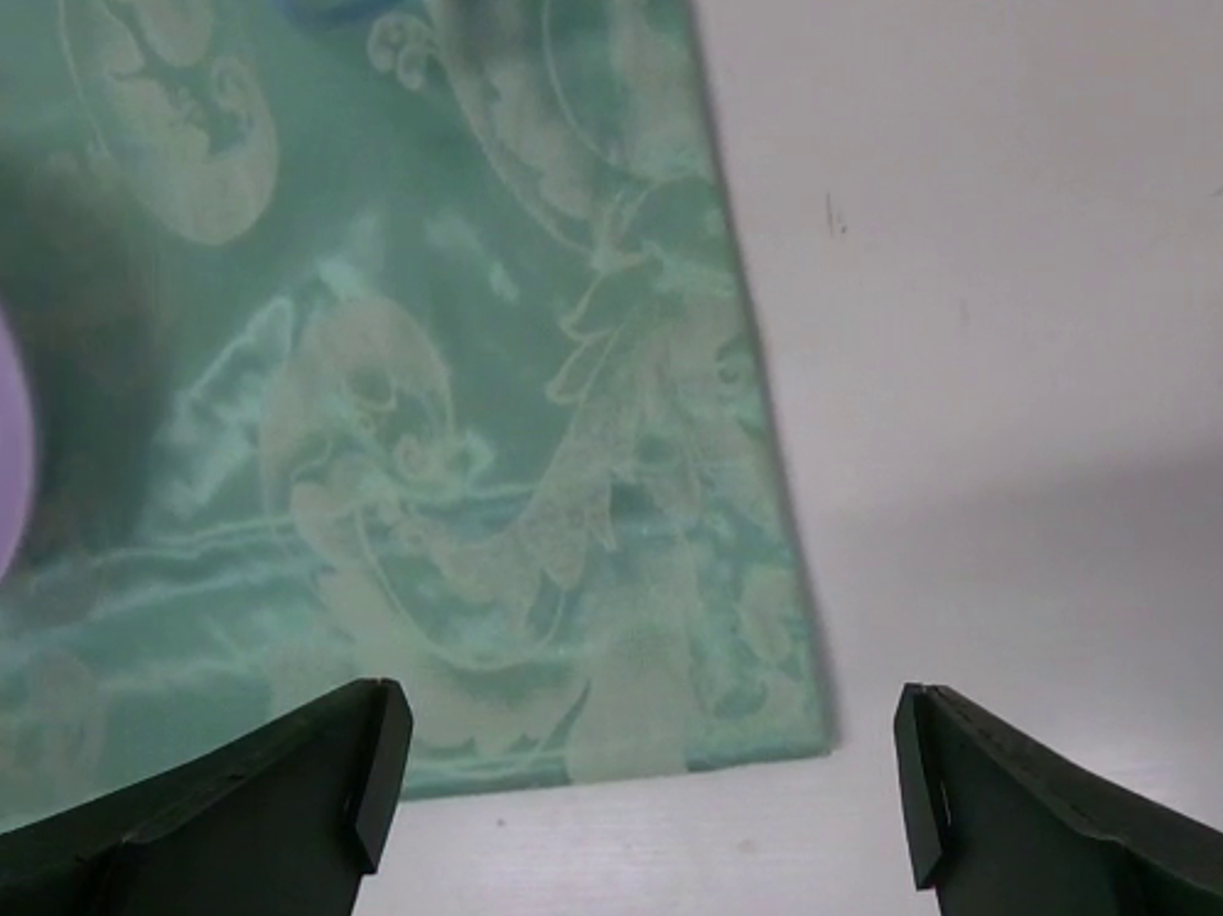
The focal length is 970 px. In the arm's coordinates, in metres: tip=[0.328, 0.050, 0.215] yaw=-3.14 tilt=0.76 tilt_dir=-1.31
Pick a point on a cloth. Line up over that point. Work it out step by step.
Cloth: pixel (376, 298)
Where the gripper would land: (804, 558)
Offset right in the picture: about -0.159 m
Offset up in the picture: about 0.092 m
Picture right, in the arm's axes = (cos(yaw), sin(yaw)) = (cos(-3.14), sin(-3.14)) = (-1.000, -0.002)
Picture up, in the arm's axes = (-sin(yaw), cos(yaw)) = (0.002, -1.000)
Move = offset right * picture right + offset up * picture up = -0.159 * (-1.000, -0.002) + 0.092 * (0.002, -1.000) = (0.159, -0.092) m
Target = tip + move = (0.328, 0.050) + (0.159, -0.092) = (0.487, -0.042) m
Distance to move = sqrt(0.159^2 + (-0.092)^2) = 0.184 m
Already lined up (within 0.02 m)? 0.184 >= 0.02, so no
